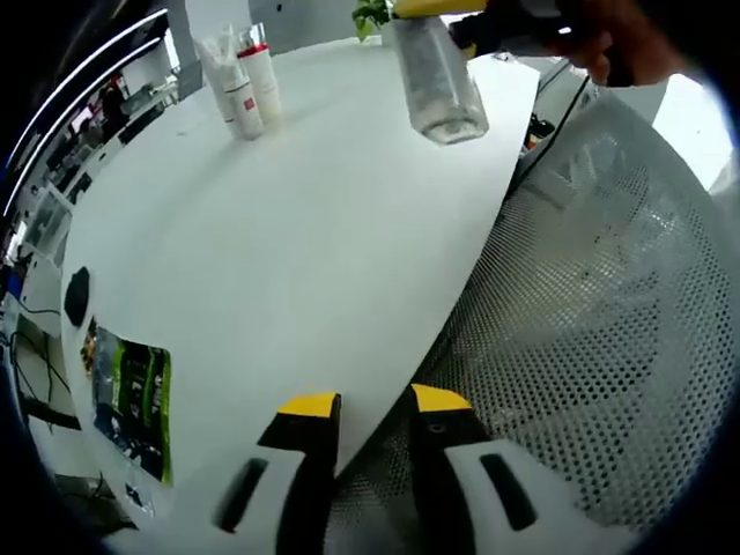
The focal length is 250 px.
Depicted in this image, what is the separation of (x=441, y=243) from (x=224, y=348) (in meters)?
0.174

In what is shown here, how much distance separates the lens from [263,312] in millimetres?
153

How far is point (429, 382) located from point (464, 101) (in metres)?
0.147

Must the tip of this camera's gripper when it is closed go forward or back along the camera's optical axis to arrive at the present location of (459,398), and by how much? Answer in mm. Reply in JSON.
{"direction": "back", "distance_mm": 32}

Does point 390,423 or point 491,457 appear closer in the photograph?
point 491,457

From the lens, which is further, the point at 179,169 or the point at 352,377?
the point at 179,169

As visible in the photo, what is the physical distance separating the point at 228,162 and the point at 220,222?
11.4cm

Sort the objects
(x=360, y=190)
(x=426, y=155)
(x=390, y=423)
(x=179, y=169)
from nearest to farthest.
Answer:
(x=390, y=423) → (x=360, y=190) → (x=426, y=155) → (x=179, y=169)

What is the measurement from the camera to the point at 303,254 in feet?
0.570

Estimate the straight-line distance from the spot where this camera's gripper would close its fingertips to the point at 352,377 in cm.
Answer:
1.6

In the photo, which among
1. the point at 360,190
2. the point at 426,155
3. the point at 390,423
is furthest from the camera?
the point at 426,155

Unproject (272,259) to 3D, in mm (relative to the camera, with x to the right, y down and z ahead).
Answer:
(-76, -13, 172)

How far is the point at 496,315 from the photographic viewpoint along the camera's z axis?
15.1 cm

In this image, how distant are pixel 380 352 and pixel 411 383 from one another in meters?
0.027

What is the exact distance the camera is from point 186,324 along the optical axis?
5.77 inches

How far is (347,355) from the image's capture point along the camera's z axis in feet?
0.459

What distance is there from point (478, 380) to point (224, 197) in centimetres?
27.6

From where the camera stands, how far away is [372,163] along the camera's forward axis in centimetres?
22.4

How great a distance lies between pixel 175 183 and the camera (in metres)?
0.237

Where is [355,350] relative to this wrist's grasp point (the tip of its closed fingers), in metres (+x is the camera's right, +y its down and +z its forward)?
(-0.008, -0.007, 0.017)

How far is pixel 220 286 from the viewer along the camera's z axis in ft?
0.532

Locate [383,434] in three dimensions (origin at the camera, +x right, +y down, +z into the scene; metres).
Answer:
(0.005, 0.091, 0.120)

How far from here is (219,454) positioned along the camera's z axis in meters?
0.104

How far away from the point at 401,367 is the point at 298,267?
97 millimetres

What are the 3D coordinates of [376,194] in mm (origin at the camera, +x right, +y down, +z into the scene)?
(2, -71, 202)

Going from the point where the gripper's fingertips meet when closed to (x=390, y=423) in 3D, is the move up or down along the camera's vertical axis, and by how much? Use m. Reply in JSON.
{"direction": "down", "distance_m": 0.035}

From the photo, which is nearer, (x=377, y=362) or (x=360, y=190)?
(x=377, y=362)
